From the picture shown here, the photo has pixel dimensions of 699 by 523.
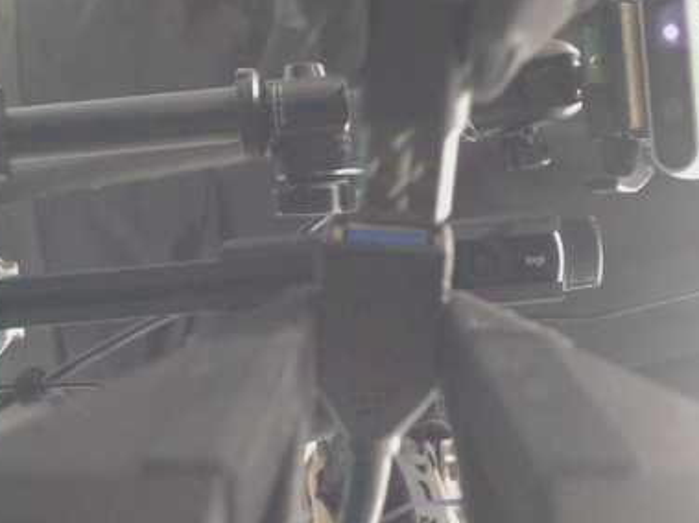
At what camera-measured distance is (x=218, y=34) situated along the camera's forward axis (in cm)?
95.3

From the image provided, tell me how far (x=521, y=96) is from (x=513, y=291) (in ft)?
0.299

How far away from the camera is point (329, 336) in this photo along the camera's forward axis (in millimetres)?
160

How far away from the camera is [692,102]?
449 millimetres

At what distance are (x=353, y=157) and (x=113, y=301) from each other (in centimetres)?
12.2

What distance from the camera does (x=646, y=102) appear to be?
459mm

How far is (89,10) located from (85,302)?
0.517m

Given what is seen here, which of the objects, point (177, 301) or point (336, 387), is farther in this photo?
point (177, 301)

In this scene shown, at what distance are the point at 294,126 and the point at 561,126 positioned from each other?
0.371 ft

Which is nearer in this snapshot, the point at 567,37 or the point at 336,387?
the point at 336,387

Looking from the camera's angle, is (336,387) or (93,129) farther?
(93,129)

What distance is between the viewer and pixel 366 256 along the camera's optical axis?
15.8cm

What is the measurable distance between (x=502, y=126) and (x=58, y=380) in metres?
0.232

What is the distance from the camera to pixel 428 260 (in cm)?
15.8

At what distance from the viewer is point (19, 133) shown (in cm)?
50.1

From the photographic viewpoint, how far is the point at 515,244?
1.513 ft

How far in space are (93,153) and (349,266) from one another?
0.373m

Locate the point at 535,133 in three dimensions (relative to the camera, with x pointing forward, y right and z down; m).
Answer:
(0.502, 0.080, -0.055)

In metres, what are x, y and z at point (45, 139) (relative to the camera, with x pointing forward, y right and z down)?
(0.504, -0.131, -0.053)

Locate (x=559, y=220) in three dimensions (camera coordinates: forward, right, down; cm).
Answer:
(46.9, 8.4, -1.7)

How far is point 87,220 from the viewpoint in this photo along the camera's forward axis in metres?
0.922
